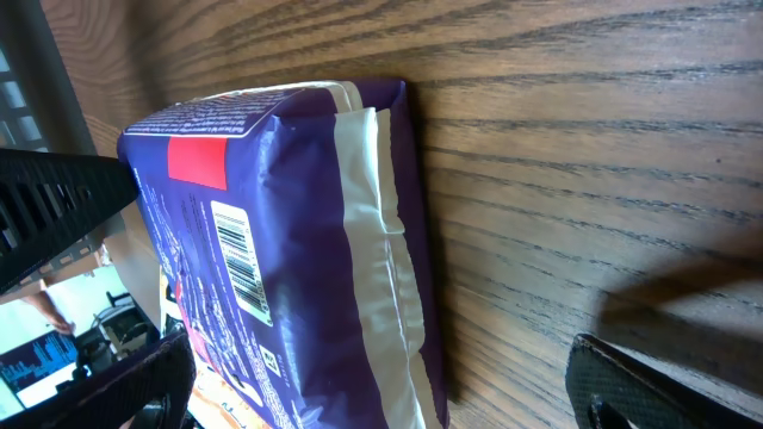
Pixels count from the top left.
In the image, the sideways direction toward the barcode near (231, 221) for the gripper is left.
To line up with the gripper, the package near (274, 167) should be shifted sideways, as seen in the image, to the right.
